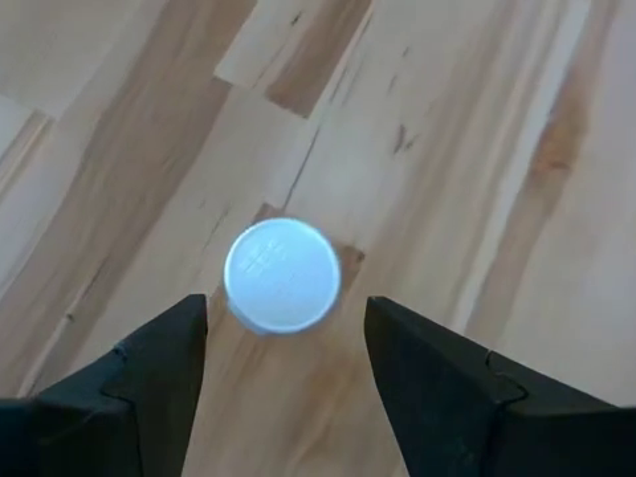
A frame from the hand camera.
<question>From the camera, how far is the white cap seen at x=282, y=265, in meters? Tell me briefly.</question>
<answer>About 0.099 m.</answer>
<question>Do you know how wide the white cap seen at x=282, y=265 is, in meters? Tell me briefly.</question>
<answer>About 0.027 m.</answer>
